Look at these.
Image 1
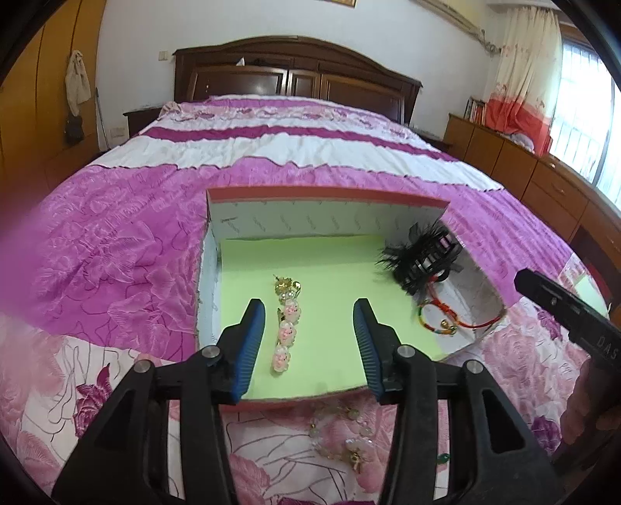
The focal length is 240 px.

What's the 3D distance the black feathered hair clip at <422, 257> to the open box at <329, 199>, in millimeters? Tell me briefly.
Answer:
Best guess: 117 mm.
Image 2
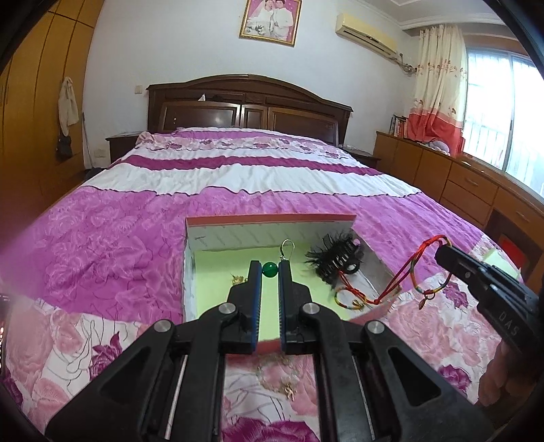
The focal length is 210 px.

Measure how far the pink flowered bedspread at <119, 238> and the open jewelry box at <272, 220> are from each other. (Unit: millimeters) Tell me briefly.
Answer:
Straight line: 268 mm.
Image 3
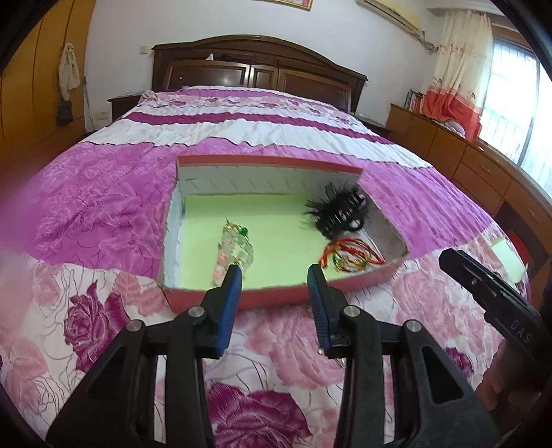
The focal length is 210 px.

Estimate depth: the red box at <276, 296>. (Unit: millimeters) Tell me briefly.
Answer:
That's 173 mm.
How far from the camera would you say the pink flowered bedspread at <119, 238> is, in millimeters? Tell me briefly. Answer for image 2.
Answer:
It's roughly 297 mm from the lens.
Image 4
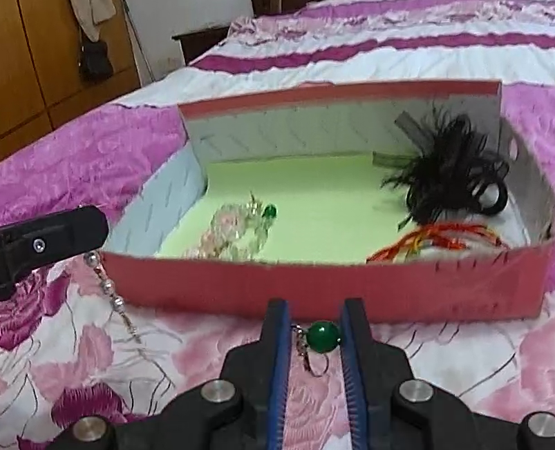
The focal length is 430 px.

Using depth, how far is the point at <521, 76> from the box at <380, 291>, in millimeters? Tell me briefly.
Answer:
I get 513 mm.
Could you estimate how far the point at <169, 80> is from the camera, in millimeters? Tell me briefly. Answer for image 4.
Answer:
Around 904 mm.
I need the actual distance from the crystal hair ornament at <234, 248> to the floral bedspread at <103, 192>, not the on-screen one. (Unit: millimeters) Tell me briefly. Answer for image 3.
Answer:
The distance is about 238 mm.
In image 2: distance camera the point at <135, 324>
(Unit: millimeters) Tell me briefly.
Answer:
Its depth is about 181 mm.
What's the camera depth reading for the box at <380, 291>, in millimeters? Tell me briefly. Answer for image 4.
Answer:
It's about 204 mm away.
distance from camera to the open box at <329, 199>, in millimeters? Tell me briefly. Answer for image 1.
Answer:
About 223 mm.
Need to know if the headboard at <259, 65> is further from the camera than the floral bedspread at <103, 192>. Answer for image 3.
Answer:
yes
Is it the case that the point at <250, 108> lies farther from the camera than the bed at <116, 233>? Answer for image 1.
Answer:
yes
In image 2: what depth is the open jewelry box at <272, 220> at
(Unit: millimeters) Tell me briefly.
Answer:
Its depth is about 297 mm.
